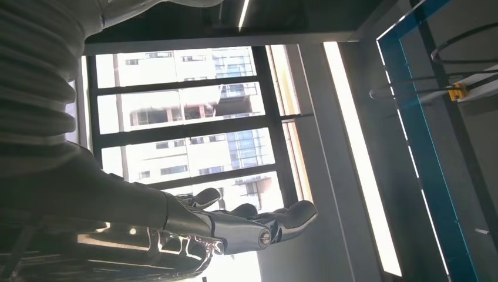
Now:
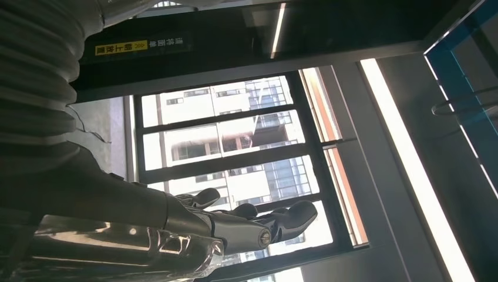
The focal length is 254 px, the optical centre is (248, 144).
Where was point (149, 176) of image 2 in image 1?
[104, 140]
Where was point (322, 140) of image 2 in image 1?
[282, 114]
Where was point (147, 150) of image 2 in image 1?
[101, 112]
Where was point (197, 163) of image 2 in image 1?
[157, 129]
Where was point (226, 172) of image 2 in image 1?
[188, 140]
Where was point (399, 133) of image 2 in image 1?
[349, 112]
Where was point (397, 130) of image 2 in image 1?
[348, 109]
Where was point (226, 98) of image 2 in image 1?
[191, 63]
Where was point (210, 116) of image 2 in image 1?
[173, 82]
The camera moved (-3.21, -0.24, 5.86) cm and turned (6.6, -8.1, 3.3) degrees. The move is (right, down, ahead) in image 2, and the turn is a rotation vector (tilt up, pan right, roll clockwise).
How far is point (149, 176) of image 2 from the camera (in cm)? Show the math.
Same point in image 1: (104, 140)
Lens distortion: small
With the camera's turn undone = (104, 140) rotated by (-6.6, 8.1, -3.3) degrees = (148, 176)
Disparity in x = 148 - 149 = -1 px, too small to triangulate
Depth by eye ~ 279.0 cm
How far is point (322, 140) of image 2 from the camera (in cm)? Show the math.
Same point in image 1: (282, 114)
Lens distortion: small
With the camera's turn undone = (282, 114) rotated by (-6.6, 8.1, -3.3) degrees = (318, 140)
Disparity in x = 318 - 322 = -4 px, too small to triangulate
Depth by eye ~ 298.4 cm
